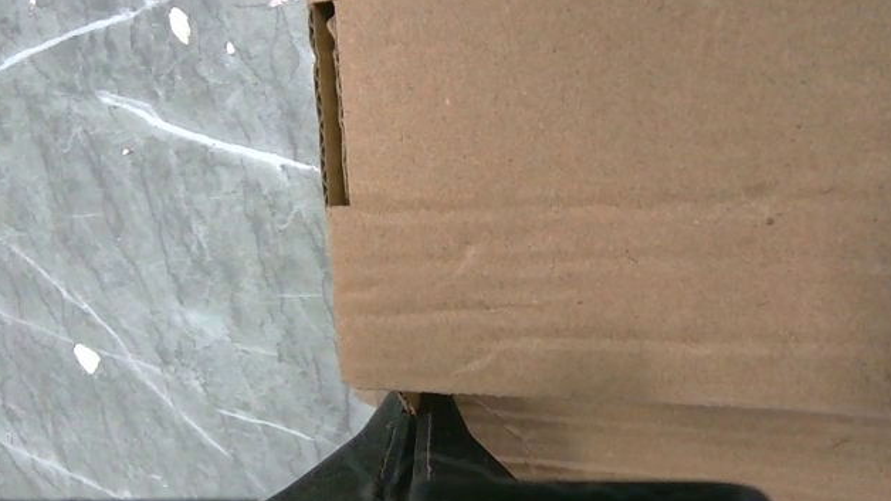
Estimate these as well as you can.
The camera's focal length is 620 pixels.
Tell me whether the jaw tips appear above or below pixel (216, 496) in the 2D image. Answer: Above
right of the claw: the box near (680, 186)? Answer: Yep
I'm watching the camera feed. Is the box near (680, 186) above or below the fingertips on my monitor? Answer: Above
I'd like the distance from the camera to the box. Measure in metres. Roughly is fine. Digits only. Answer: 0.08
